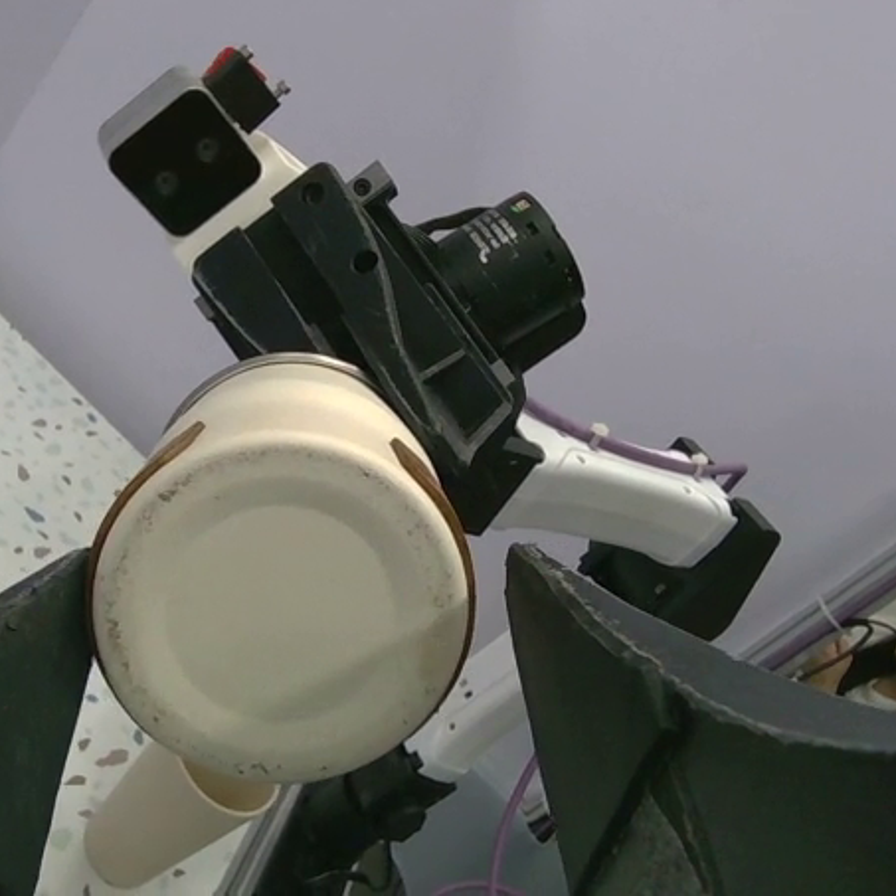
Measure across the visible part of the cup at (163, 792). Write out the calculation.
True span ≈ 7.3 cm
Endpoints: (140, 753), (199, 852)
Apparent span = √((199 - 140)² + (852 - 753)²) = 115 px
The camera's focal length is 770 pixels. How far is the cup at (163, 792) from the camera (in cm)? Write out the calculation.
Depth = focal length × true span / apparent span = 770 × 7.3 / 115 = 48.9 cm
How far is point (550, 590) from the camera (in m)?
0.12
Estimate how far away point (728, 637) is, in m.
0.83
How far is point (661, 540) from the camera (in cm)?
47.8
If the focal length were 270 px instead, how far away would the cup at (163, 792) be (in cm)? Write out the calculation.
Depth = focal length × true span / apparent span = 270 × 7.3 / 115 = 17.1 cm
